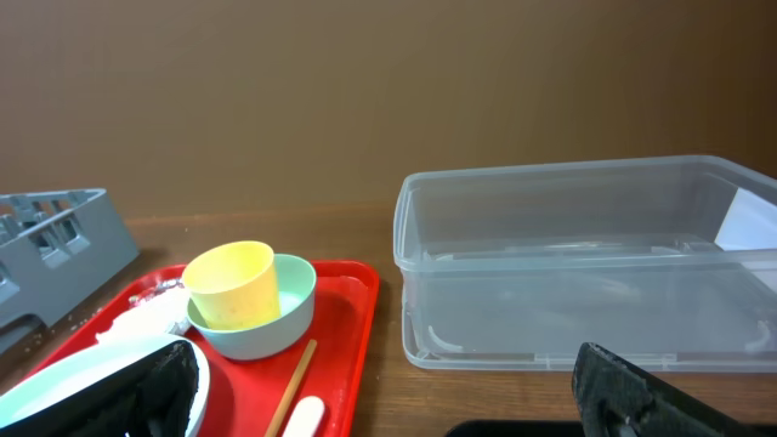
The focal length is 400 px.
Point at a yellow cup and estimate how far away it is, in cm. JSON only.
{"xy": [240, 287], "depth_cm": 30.5}
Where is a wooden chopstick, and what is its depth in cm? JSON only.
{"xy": [300, 369], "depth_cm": 32.7}
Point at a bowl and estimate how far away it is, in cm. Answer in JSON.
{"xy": [251, 344], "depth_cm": 32.5}
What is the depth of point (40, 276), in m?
0.422
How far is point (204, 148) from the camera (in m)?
0.623
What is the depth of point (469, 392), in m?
0.298
